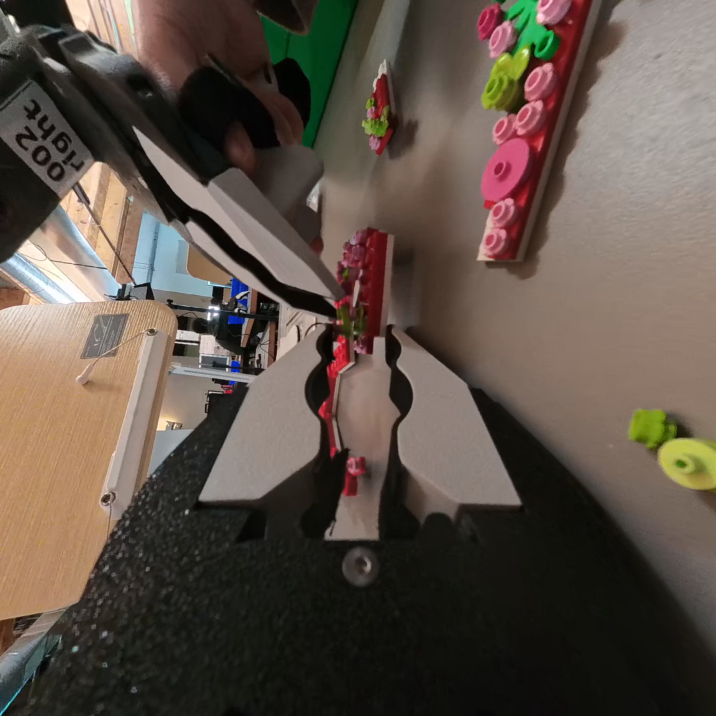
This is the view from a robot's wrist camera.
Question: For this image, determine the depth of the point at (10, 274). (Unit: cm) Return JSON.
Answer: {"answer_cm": 270.9}

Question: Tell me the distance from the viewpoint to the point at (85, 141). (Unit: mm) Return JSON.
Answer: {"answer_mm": 159}

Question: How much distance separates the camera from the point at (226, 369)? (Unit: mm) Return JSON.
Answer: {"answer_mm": 3375}

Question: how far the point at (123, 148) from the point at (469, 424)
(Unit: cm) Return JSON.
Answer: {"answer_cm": 18.0}

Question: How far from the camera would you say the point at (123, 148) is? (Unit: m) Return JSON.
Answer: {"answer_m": 0.132}

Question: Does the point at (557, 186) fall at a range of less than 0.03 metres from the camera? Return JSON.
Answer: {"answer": false}

